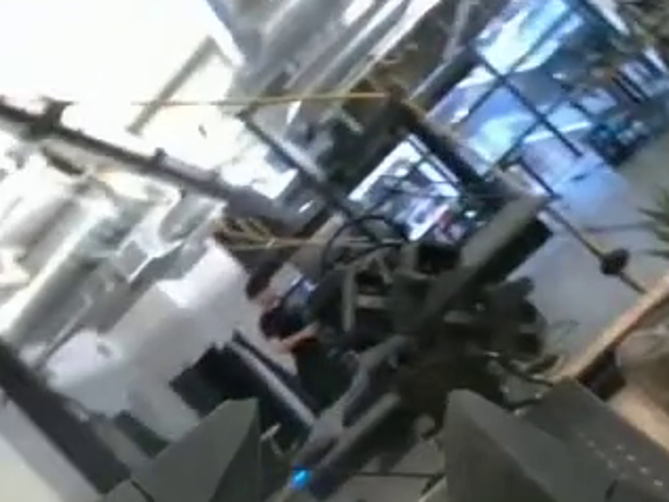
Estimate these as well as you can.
<question>What's the camera depth reading for the point at <661, 51>?
[A] 6.13 m
[B] 4.38 m</question>
<answer>[B]</answer>
<question>What's the camera depth reading for the point at <83, 363>?
[A] 9.58 m
[B] 4.53 m
[C] 20.28 m
[D] 42.93 m</question>
<answer>[B]</answer>
<question>What's the camera depth reading for the point at <632, 467>?
[A] 0.30 m
[B] 0.50 m
[C] 0.17 m</question>
<answer>[A]</answer>
<question>What's the camera depth reading for the point at <252, 51>?
[A] 4.54 m
[B] 7.37 m</question>
<answer>[A]</answer>
